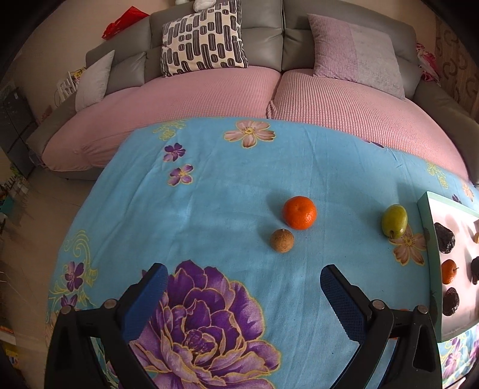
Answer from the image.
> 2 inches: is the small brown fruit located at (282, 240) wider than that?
nope
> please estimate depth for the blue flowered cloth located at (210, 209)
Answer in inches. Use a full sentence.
From where the picture was taken, the blue flowered cloth located at (210, 209) is about 9.0 inches away.
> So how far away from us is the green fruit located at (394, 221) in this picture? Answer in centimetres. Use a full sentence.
Relative to the camera, the green fruit located at (394, 221) sits at a depth of 17.1 centimetres.
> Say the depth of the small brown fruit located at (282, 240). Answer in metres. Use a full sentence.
The distance from the camera to the small brown fruit located at (282, 240) is 0.183 metres.
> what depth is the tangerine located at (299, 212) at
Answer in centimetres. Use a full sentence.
Along the camera's viewing axis, the tangerine located at (299, 212) is 19.3 centimetres out.
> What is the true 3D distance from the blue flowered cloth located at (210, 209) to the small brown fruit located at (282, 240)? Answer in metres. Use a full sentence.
Going straight from the blue flowered cloth located at (210, 209) to the small brown fruit located at (282, 240) covers 0.099 metres.
